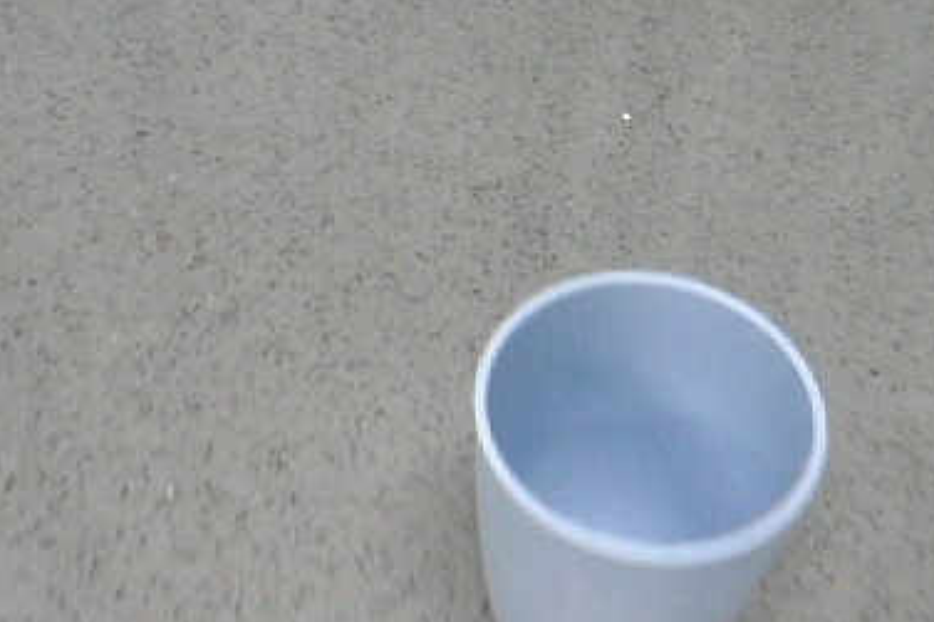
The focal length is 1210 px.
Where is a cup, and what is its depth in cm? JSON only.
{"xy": [647, 412], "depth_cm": 31.8}
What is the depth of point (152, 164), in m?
0.43
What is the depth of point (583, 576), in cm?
25.1
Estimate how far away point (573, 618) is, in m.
0.27
